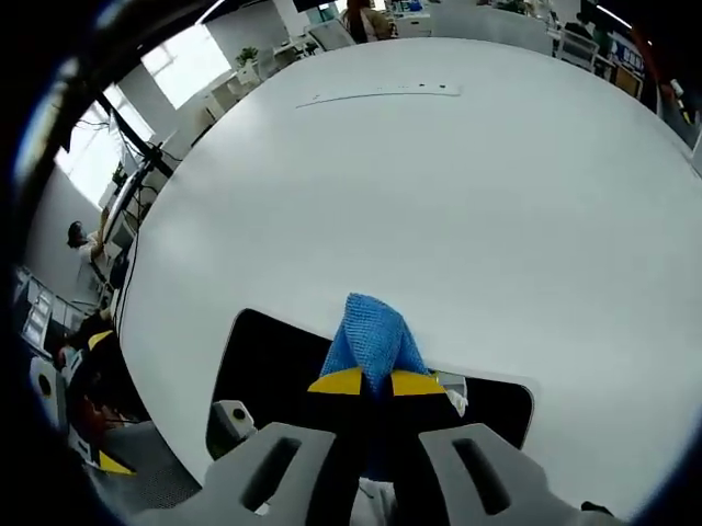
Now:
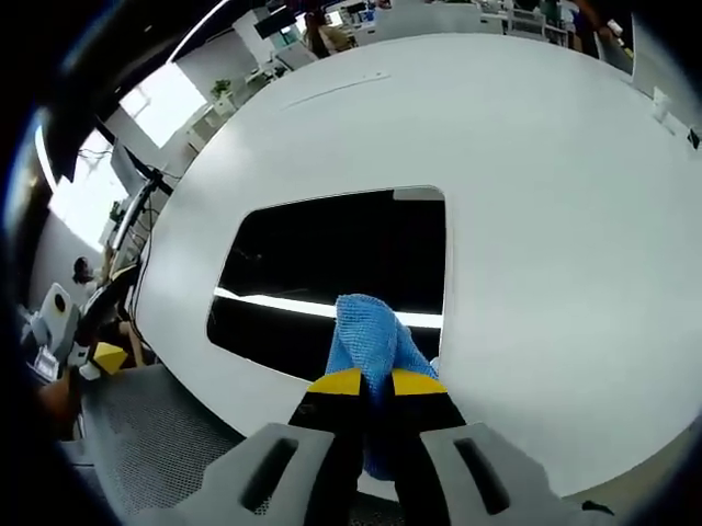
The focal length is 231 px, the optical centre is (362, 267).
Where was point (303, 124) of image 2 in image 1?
[337, 143]
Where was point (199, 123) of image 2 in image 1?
[219, 88]
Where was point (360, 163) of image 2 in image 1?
[430, 280]
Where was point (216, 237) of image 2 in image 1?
[208, 306]
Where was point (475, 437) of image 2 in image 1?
on the gripper
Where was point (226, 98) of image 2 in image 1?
[251, 66]
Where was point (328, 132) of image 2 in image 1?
[376, 176]
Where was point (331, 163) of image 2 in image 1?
[382, 258]
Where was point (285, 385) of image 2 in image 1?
hidden
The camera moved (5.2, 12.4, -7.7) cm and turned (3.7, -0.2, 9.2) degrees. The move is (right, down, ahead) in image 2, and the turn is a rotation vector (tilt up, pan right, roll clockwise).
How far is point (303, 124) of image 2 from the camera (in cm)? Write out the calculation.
In image 1: (337, 143)
Lens distortion: too large to triangulate
Depth ≈ 34.9 cm
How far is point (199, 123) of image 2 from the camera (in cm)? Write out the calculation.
In image 1: (219, 88)
Lens distortion: too large to triangulate
Depth ≈ 307.9 cm
